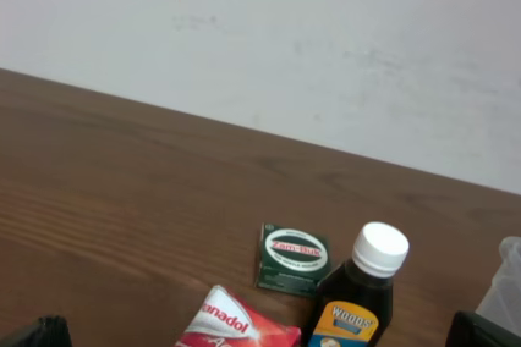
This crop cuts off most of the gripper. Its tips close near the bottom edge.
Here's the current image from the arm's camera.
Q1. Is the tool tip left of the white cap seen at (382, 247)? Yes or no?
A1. Yes.

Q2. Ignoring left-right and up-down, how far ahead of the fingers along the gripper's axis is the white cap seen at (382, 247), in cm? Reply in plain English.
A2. Moving straight along its axis, the tool tip reaches the level of the white cap seen at (382, 247) after 12.4 cm.

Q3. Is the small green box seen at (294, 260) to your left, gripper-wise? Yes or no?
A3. No.

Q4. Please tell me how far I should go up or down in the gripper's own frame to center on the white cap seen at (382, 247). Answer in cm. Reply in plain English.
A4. The gripper's vertical error to the white cap seen at (382, 247), expressed in its own frame, is 5.8 cm down.

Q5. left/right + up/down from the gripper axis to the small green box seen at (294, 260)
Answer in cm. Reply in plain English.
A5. The alignment correction needed for the small green box seen at (294, 260) in gripper coordinates is 3.8 cm right and 12.7 cm down.

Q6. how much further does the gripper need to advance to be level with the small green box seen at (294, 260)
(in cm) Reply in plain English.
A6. The gripper's remaining advance to be level with the small green box seen at (294, 260) is 20.7 cm.

